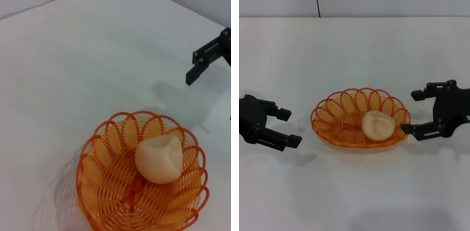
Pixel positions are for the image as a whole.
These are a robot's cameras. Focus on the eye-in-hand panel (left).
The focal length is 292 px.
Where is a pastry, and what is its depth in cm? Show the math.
Position in the image: (158, 159)
Endpoints: (135, 164), (183, 156)
Size in pixels = sqrt((183 - 135)^2 + (164 - 156)^2) = 49 px
Actual size: about 5.5 cm
Depth = focal length * actual size / size in pixels = 292 * 5.5 / 49 = 32.8 cm
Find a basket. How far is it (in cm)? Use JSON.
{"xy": [102, 192], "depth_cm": 29.8}
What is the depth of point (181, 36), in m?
0.691
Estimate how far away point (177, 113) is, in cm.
47.1
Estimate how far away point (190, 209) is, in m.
0.293
